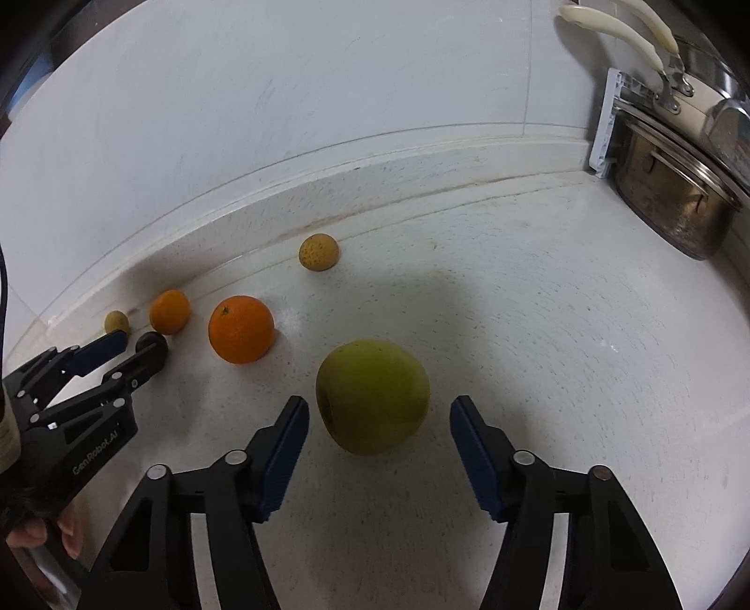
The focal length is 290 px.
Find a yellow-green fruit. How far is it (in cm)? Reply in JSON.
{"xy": [371, 386], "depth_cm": 10.1}
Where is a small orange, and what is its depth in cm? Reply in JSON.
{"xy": [240, 324], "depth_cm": 14.4}
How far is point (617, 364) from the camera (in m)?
0.136
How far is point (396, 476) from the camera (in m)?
0.121
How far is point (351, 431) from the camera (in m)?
0.103
